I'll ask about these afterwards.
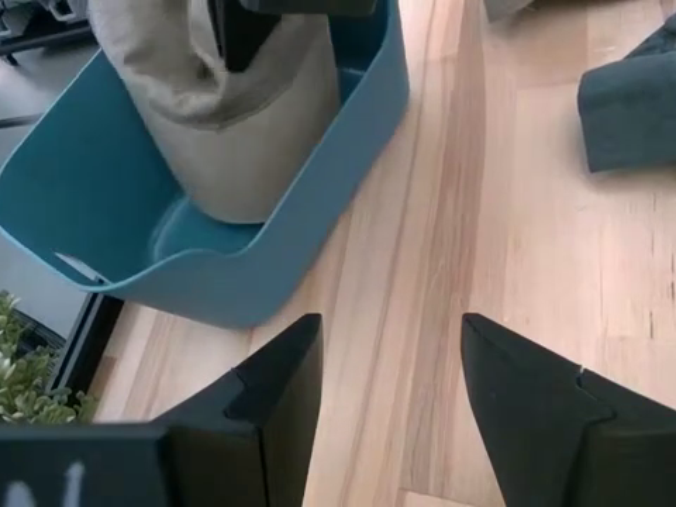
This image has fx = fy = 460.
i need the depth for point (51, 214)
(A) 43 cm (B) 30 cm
(B)
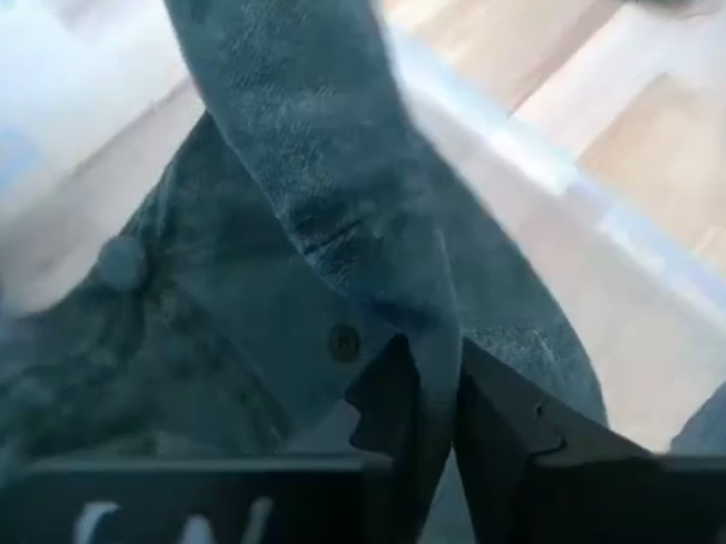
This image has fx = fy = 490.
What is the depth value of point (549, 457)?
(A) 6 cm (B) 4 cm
(A)
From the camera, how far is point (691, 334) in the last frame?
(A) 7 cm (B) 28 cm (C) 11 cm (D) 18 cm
(B)
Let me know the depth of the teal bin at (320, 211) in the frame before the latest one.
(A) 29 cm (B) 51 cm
(A)
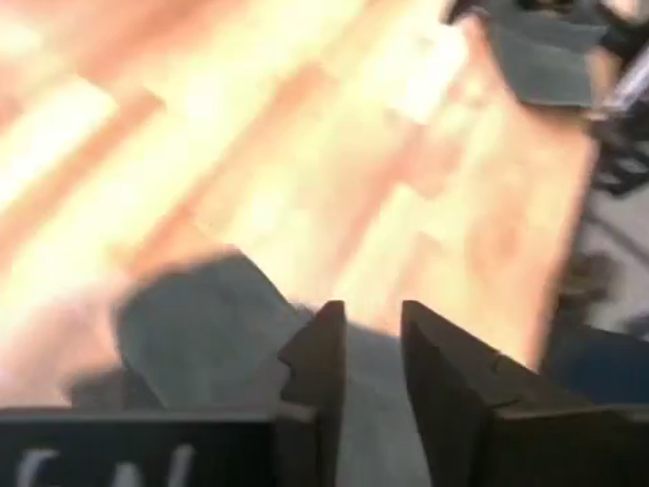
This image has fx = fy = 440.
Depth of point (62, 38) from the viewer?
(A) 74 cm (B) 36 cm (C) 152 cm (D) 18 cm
(B)
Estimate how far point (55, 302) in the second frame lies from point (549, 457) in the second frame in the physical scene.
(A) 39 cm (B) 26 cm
(B)
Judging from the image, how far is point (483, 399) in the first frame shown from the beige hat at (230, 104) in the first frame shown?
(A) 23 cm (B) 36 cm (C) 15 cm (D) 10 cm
(A)
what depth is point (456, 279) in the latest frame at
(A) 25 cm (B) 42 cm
(B)
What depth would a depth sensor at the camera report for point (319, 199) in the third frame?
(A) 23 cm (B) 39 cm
(B)
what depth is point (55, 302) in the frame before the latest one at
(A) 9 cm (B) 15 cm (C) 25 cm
(C)
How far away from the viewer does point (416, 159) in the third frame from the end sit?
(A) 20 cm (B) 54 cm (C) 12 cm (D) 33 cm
(D)
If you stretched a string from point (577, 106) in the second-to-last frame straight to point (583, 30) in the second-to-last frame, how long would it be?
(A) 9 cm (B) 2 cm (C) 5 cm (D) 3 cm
(C)
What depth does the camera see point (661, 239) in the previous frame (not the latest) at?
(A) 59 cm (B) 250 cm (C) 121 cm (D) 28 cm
(D)
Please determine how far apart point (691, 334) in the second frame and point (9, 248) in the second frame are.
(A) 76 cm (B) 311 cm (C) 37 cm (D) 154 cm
(C)
